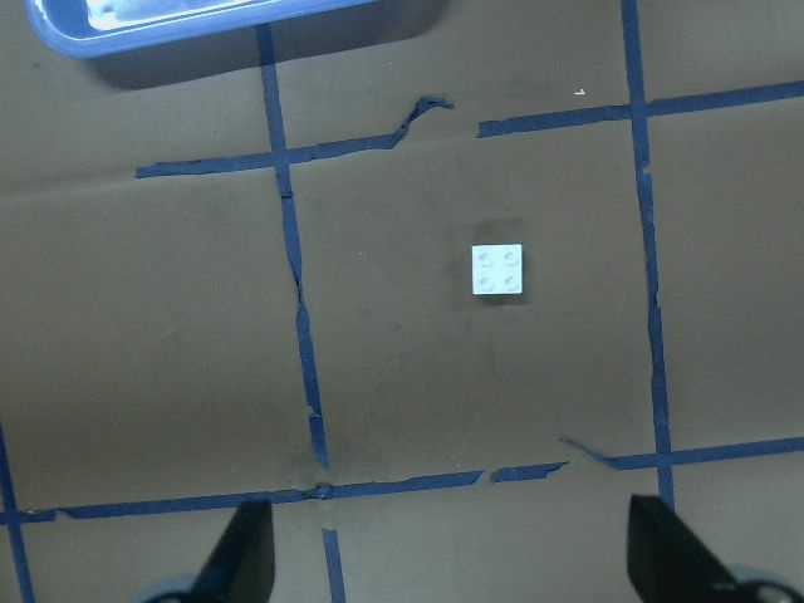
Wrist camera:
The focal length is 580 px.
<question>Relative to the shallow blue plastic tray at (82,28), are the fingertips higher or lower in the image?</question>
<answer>lower</answer>
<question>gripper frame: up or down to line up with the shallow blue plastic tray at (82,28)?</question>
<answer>up</answer>
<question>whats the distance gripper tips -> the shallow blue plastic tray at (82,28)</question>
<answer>39.4 cm</answer>
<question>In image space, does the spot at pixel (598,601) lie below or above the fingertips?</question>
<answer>below</answer>
